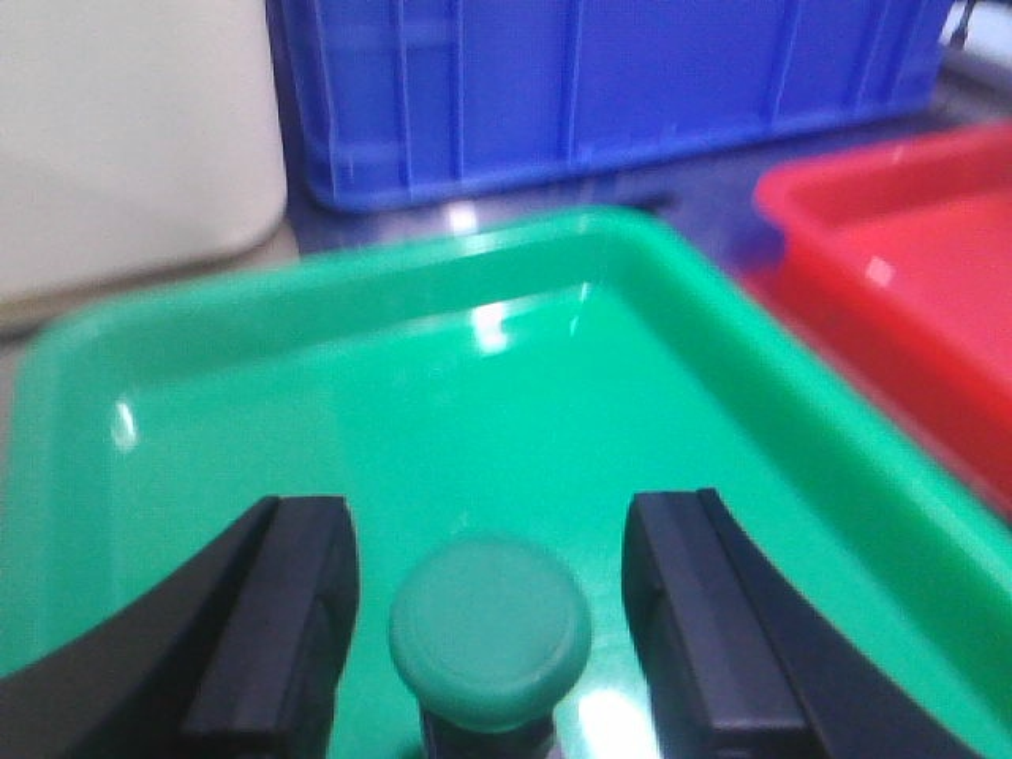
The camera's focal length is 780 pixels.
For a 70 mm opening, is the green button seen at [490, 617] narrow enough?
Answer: Yep
